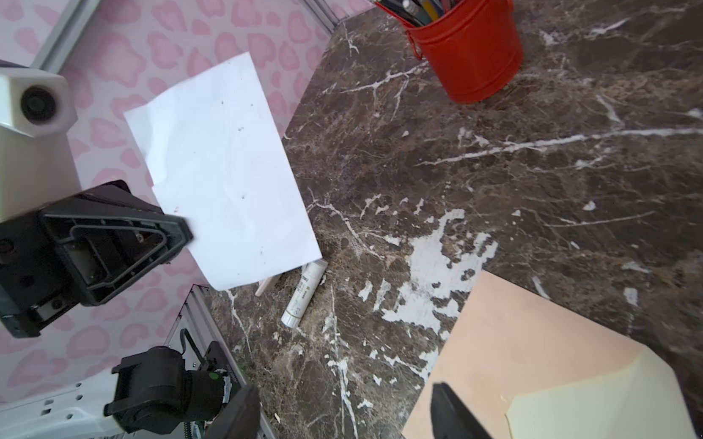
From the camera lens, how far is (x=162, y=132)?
0.171m

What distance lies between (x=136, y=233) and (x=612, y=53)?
0.431m

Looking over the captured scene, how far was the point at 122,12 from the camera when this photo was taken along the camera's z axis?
20.07 inches

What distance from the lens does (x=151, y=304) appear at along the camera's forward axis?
0.652 metres

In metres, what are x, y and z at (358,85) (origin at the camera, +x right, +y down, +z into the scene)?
(0.011, -0.239, 0.535)

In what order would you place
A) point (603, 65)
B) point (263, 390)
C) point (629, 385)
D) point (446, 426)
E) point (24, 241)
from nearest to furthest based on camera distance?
1. point (446, 426)
2. point (24, 241)
3. point (629, 385)
4. point (603, 65)
5. point (263, 390)

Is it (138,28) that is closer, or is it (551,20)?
(551,20)

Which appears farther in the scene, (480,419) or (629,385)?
(480,419)

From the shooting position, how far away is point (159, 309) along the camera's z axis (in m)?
0.664

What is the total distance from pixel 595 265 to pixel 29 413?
58.6 cm

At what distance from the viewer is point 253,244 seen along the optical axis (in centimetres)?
18.0

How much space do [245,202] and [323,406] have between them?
26.8 cm

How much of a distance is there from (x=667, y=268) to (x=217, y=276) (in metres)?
0.303

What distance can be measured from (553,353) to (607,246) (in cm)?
8.6

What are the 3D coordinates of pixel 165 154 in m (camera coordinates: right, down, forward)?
(-0.116, -0.038, 0.172)

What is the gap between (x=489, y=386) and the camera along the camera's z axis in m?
0.239

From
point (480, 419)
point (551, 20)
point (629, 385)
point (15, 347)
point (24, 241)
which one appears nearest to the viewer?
point (24, 241)

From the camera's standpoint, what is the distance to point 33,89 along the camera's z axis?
154 millimetres

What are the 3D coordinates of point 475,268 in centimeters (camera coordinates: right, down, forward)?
(11.9, 4.4, 28.0)

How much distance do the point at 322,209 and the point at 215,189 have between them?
0.976 ft

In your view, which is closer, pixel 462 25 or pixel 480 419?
pixel 480 419

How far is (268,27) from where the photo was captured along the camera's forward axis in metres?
0.674

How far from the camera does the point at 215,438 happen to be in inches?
2.61
